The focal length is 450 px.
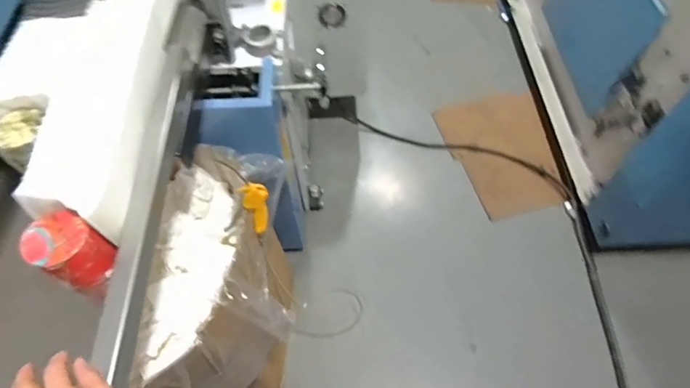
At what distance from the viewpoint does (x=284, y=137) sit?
1274 millimetres

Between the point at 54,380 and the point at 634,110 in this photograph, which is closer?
the point at 54,380

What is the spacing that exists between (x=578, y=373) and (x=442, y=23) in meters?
1.567

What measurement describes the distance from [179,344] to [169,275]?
15.5cm

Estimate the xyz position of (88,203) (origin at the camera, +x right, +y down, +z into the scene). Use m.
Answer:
(-0.340, 0.013, 0.596)

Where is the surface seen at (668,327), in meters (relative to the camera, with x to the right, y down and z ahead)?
(0.973, 0.401, 1.352)

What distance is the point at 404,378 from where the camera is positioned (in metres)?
1.429

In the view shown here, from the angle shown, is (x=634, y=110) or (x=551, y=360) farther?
(x=551, y=360)

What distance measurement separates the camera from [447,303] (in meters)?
1.632

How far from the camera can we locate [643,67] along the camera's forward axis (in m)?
1.258

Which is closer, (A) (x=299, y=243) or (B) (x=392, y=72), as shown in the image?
(A) (x=299, y=243)

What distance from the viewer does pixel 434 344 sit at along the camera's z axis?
158.4 centimetres

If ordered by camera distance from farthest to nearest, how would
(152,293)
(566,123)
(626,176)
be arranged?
(566,123), (626,176), (152,293)

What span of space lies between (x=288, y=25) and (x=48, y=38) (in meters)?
0.639

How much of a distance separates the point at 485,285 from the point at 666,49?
89.9cm

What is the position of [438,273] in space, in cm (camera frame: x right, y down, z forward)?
(34.8, 29.6, 167.5)

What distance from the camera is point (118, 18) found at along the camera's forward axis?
784 millimetres

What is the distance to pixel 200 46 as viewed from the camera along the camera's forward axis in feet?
3.070

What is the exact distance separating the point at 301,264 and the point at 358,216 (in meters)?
0.291

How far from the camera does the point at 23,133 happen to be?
686mm

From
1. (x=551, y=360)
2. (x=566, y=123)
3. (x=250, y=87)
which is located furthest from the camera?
(x=566, y=123)

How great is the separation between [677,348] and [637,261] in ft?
0.873

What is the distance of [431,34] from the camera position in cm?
212.5
